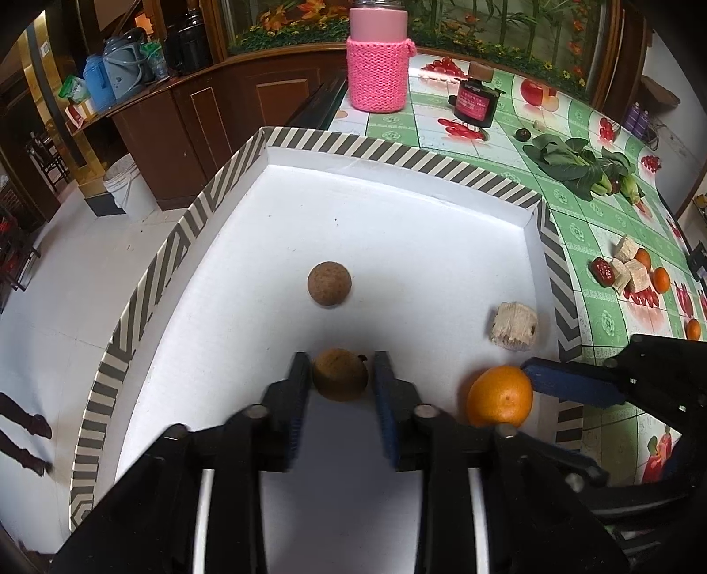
**Question:** Looking at this photo, what's the depth of the point at x=282, y=419?
1: 1.1 in
2: 3.0 in
3: 2.1 in
4: 1.5 in
**Answer:** 2

**Question:** Find the distance between the point at x=229, y=256 and the camera.
1: 4.2 in
2: 2.8 in
3: 6.2 in
4: 9.1 in
**Answer:** 3

**Question:** Check if the point at x=280, y=226 is closer to camera than the point at x=443, y=92.
1: No
2: Yes
**Answer:** 2

**Question:** How far from the camera would you say the point at x=309, y=285 is?
1: 5.2 in
2: 8.7 in
**Answer:** 1

**Question:** Need to know how much deeper the point at x=216, y=84 is than the point at x=186, y=341.
1: 40.0 in
2: 28.1 in
3: 80.9 in
4: 56.9 in
**Answer:** 2

**Question:** Distance between the point at x=309, y=285 and the point at x=280, y=226 please
1: 4.4 in
2: 2.3 in
**Answer:** 2

